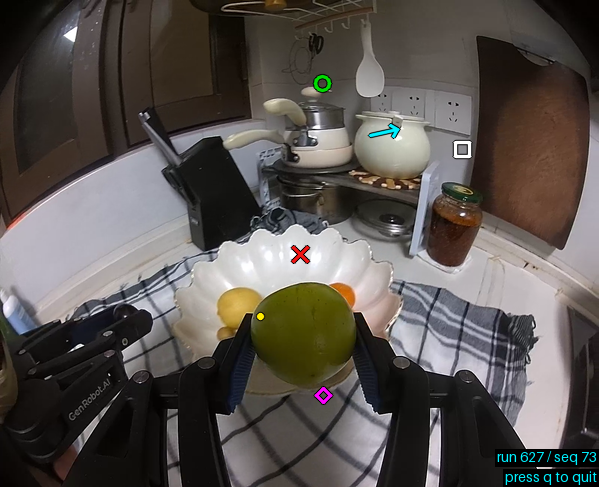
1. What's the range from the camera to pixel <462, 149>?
37.3 centimeters
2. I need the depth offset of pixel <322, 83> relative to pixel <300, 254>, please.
10.1 centimeters
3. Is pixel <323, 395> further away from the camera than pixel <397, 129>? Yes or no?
no
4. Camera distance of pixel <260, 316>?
9.2 centimeters
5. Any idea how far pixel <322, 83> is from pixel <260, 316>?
63.0 centimeters
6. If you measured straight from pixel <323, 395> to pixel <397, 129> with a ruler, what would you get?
42.6 centimeters
